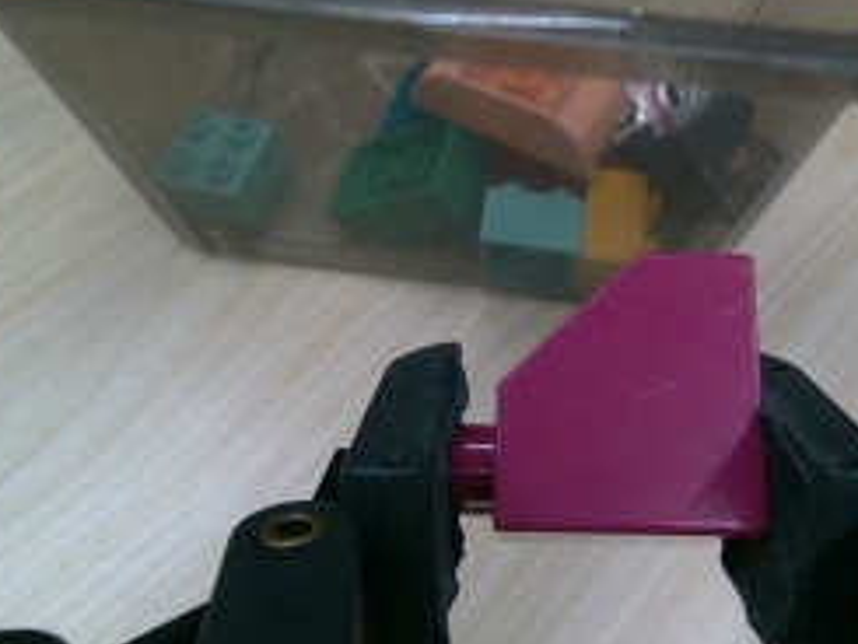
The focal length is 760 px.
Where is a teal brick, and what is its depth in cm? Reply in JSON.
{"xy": [534, 222], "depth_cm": 22.1}
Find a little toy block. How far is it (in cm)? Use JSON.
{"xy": [225, 169], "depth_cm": 21.3}
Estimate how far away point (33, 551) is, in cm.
22.2
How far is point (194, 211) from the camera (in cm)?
23.7
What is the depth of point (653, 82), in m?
0.148
